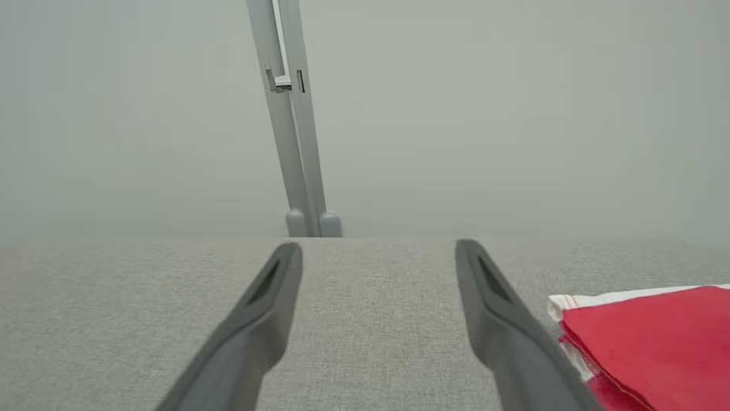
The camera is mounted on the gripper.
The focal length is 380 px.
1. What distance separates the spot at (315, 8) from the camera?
It's roughly 58.0 centimeters from the lens.
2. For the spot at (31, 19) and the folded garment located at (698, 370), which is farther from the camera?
My answer is the spot at (31, 19).
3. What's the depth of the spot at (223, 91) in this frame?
It's roughly 66.5 centimeters from the lens.
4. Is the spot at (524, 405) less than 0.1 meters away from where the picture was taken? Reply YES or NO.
YES
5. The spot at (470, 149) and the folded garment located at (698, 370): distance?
Close to 48.5 centimeters.
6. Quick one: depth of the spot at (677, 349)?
22.5 centimeters, roughly.
